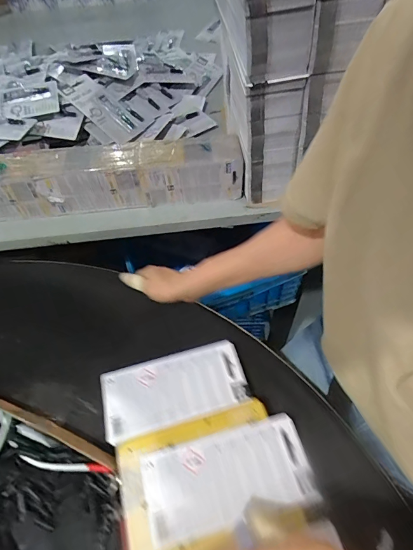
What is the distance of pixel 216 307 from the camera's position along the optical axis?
721 millimetres

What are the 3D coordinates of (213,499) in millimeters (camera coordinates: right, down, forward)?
(7, 213, 338)

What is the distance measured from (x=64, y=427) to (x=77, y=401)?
33mm

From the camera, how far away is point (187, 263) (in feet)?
3.003

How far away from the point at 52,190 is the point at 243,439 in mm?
467

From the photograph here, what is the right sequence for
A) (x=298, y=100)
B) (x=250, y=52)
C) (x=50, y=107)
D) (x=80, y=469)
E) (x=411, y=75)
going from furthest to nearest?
(x=50, y=107) → (x=298, y=100) → (x=250, y=52) → (x=80, y=469) → (x=411, y=75)

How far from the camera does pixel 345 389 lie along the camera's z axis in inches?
15.77

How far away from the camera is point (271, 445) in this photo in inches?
14.30

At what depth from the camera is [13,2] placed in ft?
3.686

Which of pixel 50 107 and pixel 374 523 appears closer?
pixel 374 523

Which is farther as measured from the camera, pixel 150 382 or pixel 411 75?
pixel 150 382

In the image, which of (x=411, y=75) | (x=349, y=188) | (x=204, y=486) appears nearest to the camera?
(x=411, y=75)

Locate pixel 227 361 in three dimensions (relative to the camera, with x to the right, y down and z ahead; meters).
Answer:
(0.025, 0.105, 0.437)

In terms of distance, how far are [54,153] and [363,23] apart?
475mm

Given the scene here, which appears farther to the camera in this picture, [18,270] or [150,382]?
[18,270]

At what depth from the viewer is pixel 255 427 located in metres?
0.375

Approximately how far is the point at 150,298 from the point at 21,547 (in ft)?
1.017

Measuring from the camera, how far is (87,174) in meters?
0.566

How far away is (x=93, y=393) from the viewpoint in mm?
443

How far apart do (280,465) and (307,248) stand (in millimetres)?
243

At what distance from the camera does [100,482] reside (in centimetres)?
37.3

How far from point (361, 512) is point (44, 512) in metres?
0.333

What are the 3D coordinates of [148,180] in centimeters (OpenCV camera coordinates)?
(-9.3, -15.4, 57.9)
